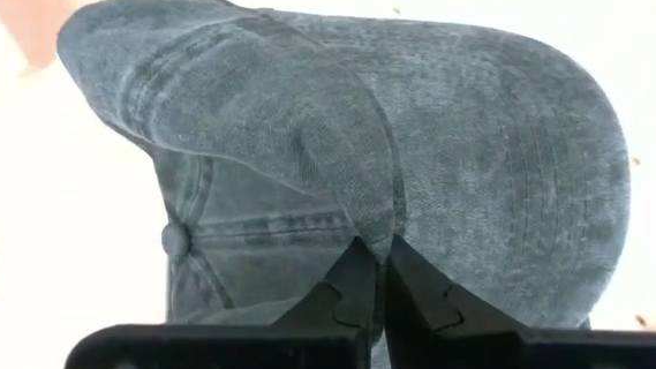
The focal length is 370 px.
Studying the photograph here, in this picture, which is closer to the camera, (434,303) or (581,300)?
(434,303)

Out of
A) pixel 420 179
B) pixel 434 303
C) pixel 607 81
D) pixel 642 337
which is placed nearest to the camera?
pixel 642 337

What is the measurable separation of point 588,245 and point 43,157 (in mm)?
332

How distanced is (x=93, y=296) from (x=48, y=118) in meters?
0.134

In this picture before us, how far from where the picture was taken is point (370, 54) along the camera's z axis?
0.131 metres

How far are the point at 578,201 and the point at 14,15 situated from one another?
394mm

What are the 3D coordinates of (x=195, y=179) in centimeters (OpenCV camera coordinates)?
(-5.3, -0.2, 15.2)

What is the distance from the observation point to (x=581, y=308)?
0.130m

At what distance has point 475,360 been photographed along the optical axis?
0.147 feet

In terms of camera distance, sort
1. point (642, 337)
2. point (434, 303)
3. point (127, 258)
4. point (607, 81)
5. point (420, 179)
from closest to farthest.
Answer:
point (642, 337)
point (434, 303)
point (420, 179)
point (607, 81)
point (127, 258)

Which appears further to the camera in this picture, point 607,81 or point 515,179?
point 607,81

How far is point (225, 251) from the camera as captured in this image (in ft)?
0.514

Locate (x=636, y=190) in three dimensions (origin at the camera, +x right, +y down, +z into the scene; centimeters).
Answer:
(16.5, 0.3, 19.1)

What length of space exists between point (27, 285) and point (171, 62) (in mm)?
238

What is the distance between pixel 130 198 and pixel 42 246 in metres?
0.077

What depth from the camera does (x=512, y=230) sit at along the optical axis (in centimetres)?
12.7

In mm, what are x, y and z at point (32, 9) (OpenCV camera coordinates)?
(-225, -133, 291)

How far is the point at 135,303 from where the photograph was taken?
241 mm

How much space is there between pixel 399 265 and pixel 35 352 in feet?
0.952

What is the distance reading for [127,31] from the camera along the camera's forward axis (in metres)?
0.131

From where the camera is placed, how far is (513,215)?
0.126 metres

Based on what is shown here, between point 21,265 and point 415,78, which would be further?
point 21,265

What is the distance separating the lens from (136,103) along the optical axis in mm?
125
